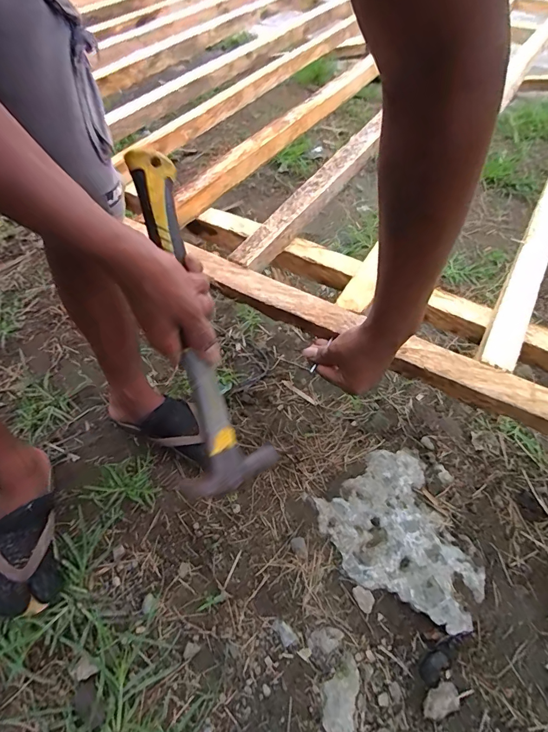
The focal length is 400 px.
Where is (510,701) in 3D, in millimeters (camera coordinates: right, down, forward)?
(326, 462, 546)

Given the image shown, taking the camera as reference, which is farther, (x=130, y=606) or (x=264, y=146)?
(x=264, y=146)

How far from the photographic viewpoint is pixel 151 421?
691 millimetres

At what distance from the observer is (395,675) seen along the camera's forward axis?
1.827 ft

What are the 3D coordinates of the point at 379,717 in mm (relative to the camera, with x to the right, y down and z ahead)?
(141, 469, 530)

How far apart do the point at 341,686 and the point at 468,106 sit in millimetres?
656

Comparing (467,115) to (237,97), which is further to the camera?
(237,97)

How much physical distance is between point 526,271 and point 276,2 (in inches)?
64.08

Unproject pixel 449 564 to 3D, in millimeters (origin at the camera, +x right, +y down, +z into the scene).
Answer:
(273, 307, 614)

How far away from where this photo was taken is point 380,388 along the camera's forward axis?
84.7cm

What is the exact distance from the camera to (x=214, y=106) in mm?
955

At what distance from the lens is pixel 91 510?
2.168 ft

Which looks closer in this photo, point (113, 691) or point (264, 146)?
point (113, 691)

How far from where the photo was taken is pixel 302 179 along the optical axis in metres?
1.34

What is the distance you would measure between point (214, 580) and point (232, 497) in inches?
5.05

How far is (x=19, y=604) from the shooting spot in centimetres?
55.7

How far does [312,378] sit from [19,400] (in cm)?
59.3

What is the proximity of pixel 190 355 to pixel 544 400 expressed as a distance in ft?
1.31

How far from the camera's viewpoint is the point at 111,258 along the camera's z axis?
1.003 feet

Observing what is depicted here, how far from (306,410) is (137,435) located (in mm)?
331

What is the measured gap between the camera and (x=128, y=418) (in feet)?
2.40

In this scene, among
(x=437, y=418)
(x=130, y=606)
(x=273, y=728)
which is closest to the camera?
(x=273, y=728)

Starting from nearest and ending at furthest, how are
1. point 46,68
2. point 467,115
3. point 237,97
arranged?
point 467,115 → point 46,68 → point 237,97
